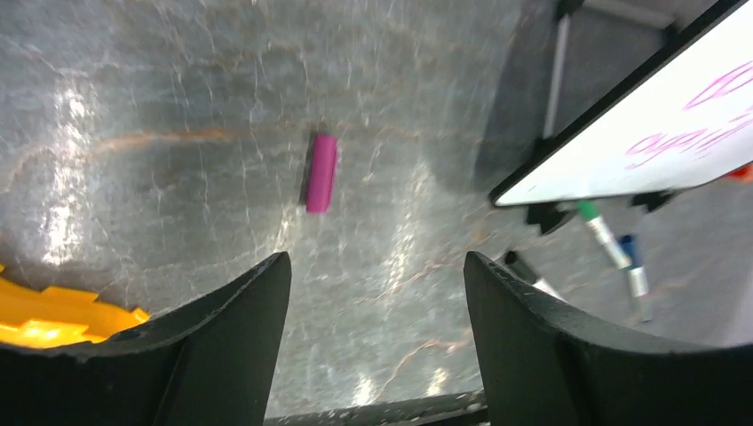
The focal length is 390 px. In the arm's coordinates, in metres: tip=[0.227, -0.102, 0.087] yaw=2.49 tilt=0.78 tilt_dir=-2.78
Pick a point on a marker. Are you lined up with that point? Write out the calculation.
Marker: at (589, 212)
Where the gripper would land if it went straight down: (311, 217)
Gap right in the image ~ 0.247 m
Gap up in the image ~ -0.023 m
Image right, in the arm's axes = (cos(yaw), sin(yaw)) = (cos(2.49), sin(2.49)) = (-0.795, 0.606)
Image up, in the arm's axes = (-sin(yaw), cos(yaw)) = (-0.606, -0.795)
Move = gap right * image right + gap up * image up = 0.247 * (-0.795, 0.606) + (-0.023) * (-0.606, -0.795) = (-0.182, 0.168) m
Goal = tip + move = (0.227, -0.102) + (-0.182, 0.168) = (0.045, 0.066) m
Distance to move = sqrt((-0.182)**2 + 0.168**2) = 0.248 m
Lined up (within 0.02 m)? 0.248 >= 0.02, so no
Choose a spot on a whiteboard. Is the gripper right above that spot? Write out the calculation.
Whiteboard: at (668, 141)
Where the gripper would land if it went straight down: (311, 217)
Gap right in the image ~ 0.205 m
Gap up in the image ~ 0.042 m
Image right, in the arm's axes = (cos(yaw), sin(yaw)) = (cos(2.49), sin(2.49)) = (-0.795, 0.606)
Image up, in the arm's axes = (-sin(yaw), cos(yaw)) = (-0.606, -0.795)
Move = gap right * image right + gap up * image up = 0.205 * (-0.795, 0.606) + 0.042 * (-0.606, -0.795) = (-0.188, 0.091) m
Goal = tip + move = (0.227, -0.102) + (-0.188, 0.091) = (0.039, -0.011) m
Distance to move = sqrt((-0.188)**2 + 0.091**2) = 0.209 m
Lined up (within 0.02 m)? 0.209 >= 0.02, so no
